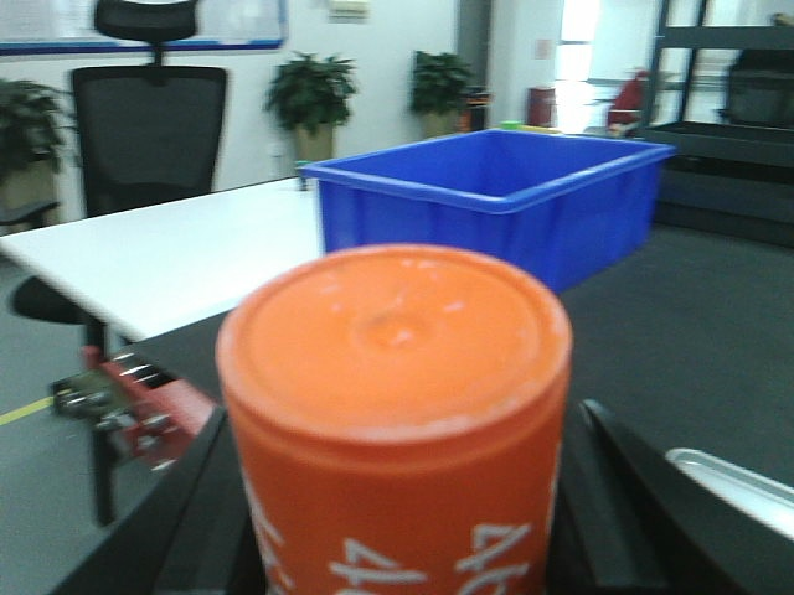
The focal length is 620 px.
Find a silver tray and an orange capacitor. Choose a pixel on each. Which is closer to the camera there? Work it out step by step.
Silver tray: at (733, 482), depth ~ 50.5 cm
Orange capacitor: at (395, 409), depth ~ 7.0 cm
Comparison: 7.0 < 50.5
Answer: orange capacitor
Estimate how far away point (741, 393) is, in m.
0.625
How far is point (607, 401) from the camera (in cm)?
61.6
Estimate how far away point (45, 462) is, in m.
1.755
